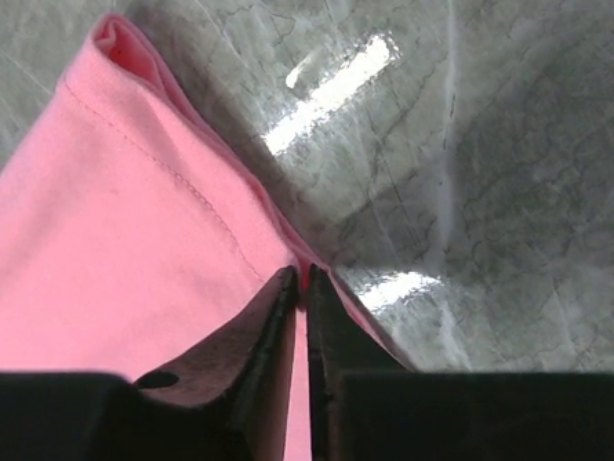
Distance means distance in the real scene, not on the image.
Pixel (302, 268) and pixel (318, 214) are 1.6 cm apart.
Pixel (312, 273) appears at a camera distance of 14.4 cm.
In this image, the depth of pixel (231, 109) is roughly 14.7 cm.
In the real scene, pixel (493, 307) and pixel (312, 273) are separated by 4.8 cm, point to point.
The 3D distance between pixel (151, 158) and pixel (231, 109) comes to 2.9 cm.
